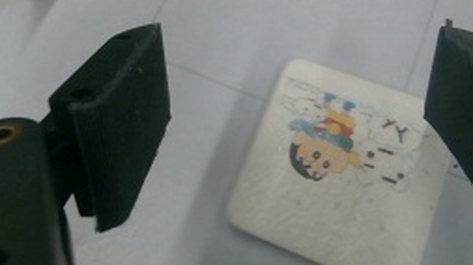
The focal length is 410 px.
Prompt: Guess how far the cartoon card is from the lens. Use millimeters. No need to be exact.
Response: The depth is 122 millimeters.

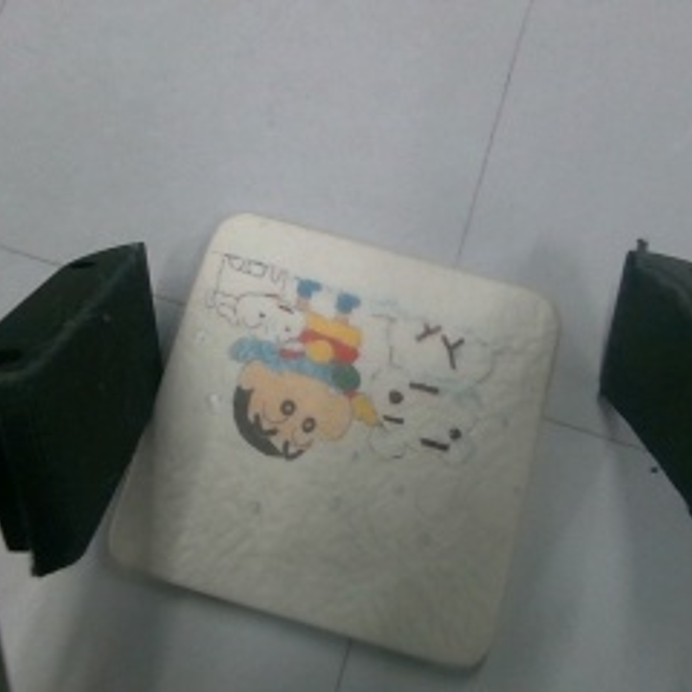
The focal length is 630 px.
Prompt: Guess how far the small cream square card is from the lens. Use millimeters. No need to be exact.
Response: The depth is 94 millimeters.

